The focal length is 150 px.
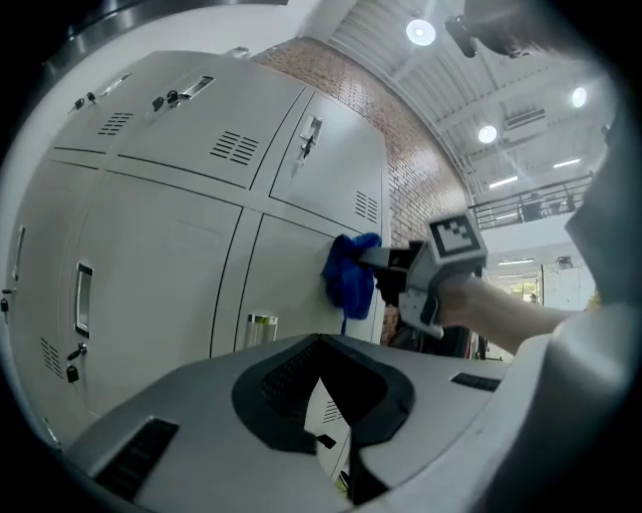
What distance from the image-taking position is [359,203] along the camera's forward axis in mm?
315

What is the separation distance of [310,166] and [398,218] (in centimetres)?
105.5

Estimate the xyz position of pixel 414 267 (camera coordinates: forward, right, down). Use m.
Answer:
(0.169, 0.115, 0.014)

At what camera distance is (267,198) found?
218mm

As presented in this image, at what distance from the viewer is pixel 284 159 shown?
0.787 feet

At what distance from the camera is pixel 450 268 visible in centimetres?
14.3

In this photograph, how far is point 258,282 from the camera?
0.651 feet

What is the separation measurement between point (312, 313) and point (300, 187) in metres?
0.212

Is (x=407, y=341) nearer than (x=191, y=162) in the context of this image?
No

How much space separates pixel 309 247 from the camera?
243 millimetres

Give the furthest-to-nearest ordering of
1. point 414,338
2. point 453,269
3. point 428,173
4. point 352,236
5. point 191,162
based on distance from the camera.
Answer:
point 428,173 → point 414,338 → point 352,236 → point 191,162 → point 453,269

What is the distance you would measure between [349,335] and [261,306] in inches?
6.67

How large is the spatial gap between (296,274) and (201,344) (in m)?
0.166

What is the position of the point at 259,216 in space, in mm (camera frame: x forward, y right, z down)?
(209, -90, -57)

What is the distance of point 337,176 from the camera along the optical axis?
295mm

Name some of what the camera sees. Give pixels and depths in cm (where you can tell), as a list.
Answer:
- door (161, 260)
- cloth (351, 277): 23.1 cm

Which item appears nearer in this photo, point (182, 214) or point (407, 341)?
point (182, 214)

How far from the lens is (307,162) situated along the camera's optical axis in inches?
10.36
